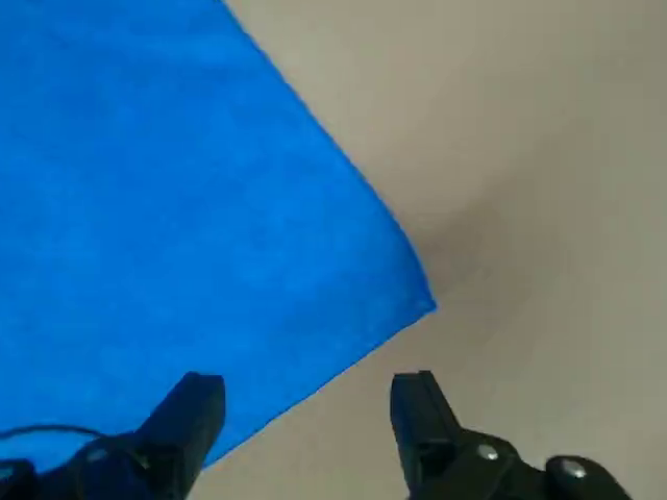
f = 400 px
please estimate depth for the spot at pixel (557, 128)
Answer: roughly 276 millimetres
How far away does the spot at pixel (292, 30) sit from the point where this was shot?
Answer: roughly 258 millimetres
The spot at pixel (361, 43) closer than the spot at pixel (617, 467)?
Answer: yes
